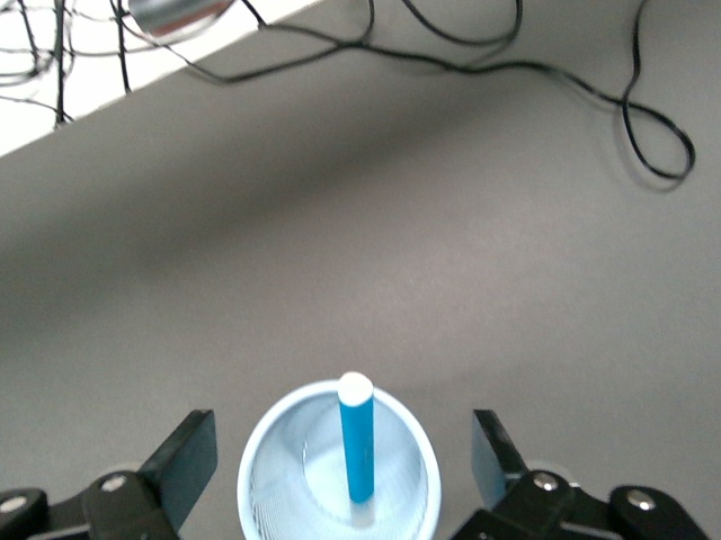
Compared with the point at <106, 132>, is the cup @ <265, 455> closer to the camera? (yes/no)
Yes.

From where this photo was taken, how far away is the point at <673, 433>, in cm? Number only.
27

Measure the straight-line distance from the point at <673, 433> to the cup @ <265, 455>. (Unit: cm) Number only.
24

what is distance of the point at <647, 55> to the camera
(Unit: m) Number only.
0.35

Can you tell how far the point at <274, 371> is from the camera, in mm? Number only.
311

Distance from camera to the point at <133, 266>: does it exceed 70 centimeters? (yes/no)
No.

